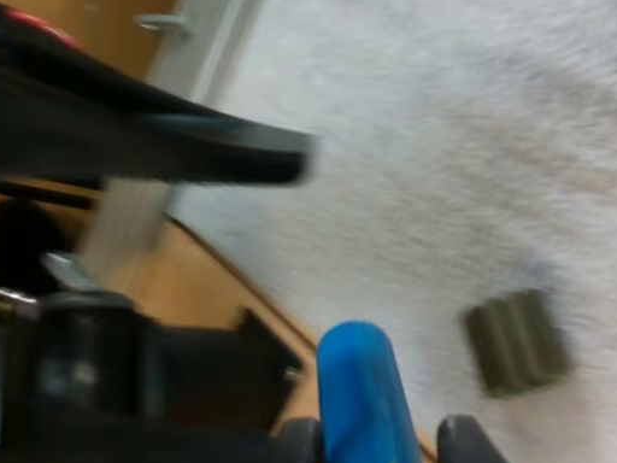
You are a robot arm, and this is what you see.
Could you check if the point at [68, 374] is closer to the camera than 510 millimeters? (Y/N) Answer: Y
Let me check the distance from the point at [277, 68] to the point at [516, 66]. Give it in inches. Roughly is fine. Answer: about 8 inches
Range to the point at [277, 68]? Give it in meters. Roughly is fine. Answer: about 0.53 meters
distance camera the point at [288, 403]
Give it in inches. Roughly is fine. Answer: about 18 inches
